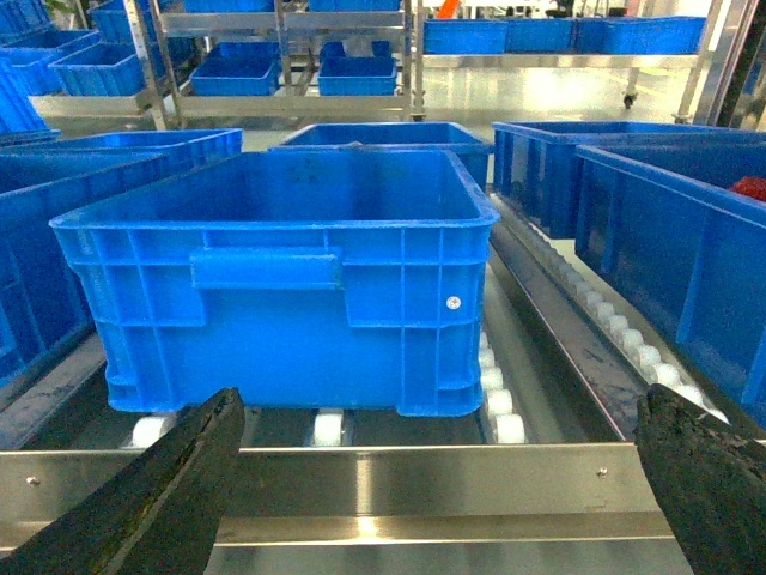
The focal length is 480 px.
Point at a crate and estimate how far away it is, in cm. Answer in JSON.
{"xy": [296, 278], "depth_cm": 32.2}
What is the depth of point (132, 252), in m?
0.335
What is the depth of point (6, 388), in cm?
43.4
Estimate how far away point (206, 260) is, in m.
0.320
